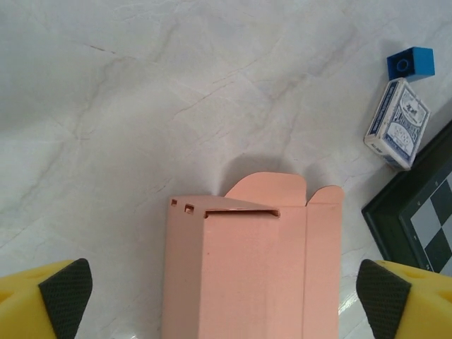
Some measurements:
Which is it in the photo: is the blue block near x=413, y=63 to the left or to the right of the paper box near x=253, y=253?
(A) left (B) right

B

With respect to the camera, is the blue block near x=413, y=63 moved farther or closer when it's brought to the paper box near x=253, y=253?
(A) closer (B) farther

A

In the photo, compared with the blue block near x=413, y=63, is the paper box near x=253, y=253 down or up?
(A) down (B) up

A

